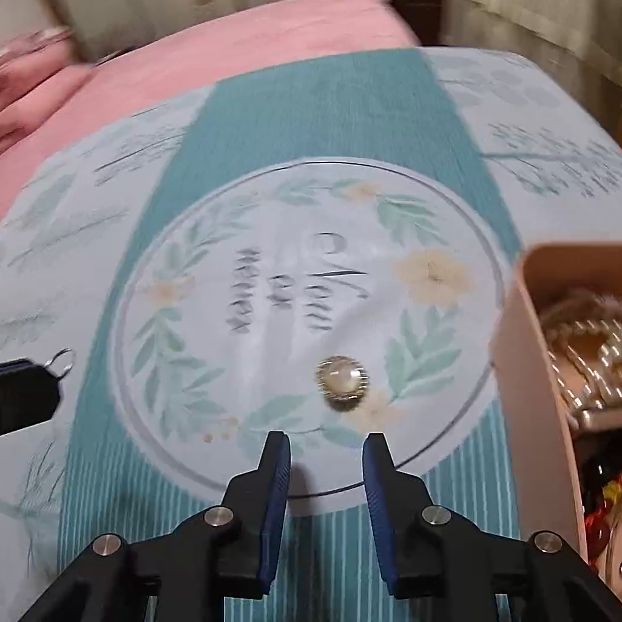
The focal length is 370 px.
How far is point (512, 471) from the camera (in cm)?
12.0
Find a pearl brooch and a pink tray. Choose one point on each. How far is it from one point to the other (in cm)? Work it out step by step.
Pearl brooch: at (341, 383), depth: about 14.7 cm
Pink tray: at (532, 375), depth: about 10.0 cm
Offset across the image: about 5.6 cm
Depth offset = 14.7 - 10.0 = 4.7 cm
Straight-line distance = sqrt(offset across the image^2 + depth offset^2) = sqrt(5.6^2 + 4.7^2) = 7.3 cm
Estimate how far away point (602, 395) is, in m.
0.11
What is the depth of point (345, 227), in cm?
18.4
